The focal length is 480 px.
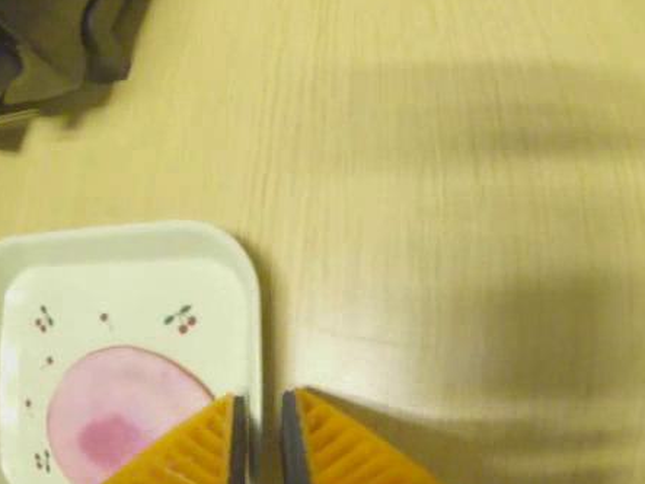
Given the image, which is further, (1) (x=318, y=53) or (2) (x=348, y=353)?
(1) (x=318, y=53)

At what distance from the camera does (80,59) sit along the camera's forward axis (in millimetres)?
176

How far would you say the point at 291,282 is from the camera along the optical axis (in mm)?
162

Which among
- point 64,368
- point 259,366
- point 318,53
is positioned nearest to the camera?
point 259,366

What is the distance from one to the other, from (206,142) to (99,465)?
6.14 inches

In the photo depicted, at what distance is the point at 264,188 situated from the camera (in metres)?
0.176

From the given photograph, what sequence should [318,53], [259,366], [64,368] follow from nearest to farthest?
[259,366], [64,368], [318,53]

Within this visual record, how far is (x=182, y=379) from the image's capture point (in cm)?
14.9

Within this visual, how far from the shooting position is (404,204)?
0.163 m

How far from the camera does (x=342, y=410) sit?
0.477ft

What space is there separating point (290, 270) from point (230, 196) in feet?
0.138

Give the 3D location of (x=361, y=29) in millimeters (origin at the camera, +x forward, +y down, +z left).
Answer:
(191, -108, -21)

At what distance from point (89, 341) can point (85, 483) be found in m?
0.067

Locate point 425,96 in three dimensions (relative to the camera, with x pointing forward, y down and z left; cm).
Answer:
(17.5, -6.4, -4.3)

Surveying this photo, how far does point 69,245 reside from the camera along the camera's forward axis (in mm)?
168

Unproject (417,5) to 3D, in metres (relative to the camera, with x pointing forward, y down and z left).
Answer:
(0.190, -0.124, -0.049)

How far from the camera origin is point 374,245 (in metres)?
0.161

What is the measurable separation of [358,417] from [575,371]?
0.075 metres

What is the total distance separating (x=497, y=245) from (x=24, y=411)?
0.677ft

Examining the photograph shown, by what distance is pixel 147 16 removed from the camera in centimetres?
22.4

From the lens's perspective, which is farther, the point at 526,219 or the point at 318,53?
the point at 318,53

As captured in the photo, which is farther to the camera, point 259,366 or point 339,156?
point 339,156

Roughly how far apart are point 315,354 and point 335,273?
0.032m
